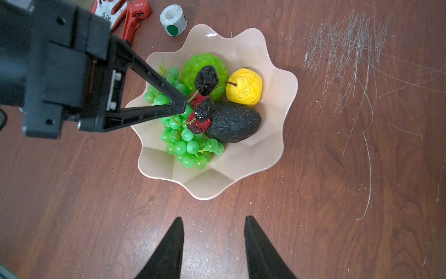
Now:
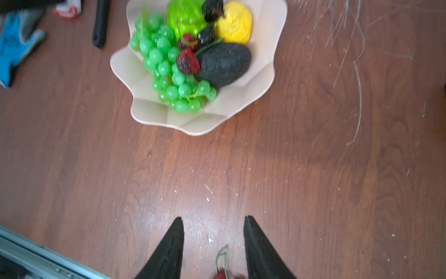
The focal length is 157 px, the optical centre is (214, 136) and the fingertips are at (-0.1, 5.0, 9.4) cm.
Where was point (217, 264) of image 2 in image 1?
out of view
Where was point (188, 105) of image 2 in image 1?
[195, 161]
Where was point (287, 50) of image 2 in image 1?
[296, 111]
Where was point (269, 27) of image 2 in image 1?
[280, 94]
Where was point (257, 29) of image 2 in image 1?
[268, 93]
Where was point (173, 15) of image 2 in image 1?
[188, 74]
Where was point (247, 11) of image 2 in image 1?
[258, 78]
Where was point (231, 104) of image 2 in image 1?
[238, 164]
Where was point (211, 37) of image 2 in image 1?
[222, 98]
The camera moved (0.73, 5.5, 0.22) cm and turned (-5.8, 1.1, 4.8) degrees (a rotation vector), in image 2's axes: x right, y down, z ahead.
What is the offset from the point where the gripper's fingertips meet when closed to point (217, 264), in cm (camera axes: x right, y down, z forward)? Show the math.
In image 1: out of view, so can't triangulate
Depth by eye ≈ 23.2 cm
Right of the camera ≈ 0.4 cm
Down from the camera ≈ 17.8 cm
Offset = (right, down, depth) - fingertips = (0.4, 17.8, 23.2) - (-0.1, 5.0, 9.4) = (0.5, 12.8, 13.8) cm
Between the fingers? no
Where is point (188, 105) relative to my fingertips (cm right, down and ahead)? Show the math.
In image 1: (195, 161)
Lens distortion: small, but non-square pixels can throw off triangulation
Depth by eye ≈ 22.5 cm
Right of the camera ≈ -3.8 cm
Down from the camera ≈ -4.1 cm
Offset = (right, down, depth) - fingertips = (-3.8, -4.1, 22.5) - (-0.1, 5.0, 9.4) = (-3.7, -9.1, 13.1) cm
Between the fingers? no
